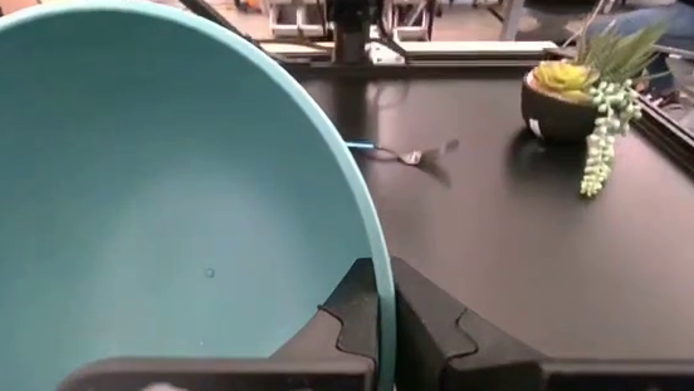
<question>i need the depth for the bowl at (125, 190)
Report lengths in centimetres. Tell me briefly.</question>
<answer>The bowl at (125, 190) appears at a camera distance of 14.0 centimetres.</answer>
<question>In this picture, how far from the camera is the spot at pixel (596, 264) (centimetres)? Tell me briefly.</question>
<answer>The spot at pixel (596, 264) sits 31.6 centimetres from the camera.</answer>
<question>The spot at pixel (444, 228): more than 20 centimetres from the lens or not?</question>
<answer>yes</answer>
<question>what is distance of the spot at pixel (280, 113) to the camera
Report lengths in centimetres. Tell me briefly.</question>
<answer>The distance between the lens and the spot at pixel (280, 113) is 11.0 centimetres.</answer>
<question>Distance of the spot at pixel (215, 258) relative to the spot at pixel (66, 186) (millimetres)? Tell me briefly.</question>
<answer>Straight-line distance, the spot at pixel (66, 186) to the spot at pixel (215, 258): 55 millimetres.</answer>
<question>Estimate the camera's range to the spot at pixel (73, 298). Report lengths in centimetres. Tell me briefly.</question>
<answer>Along the camera's viewing axis, the spot at pixel (73, 298) is 14.2 centimetres out.</answer>
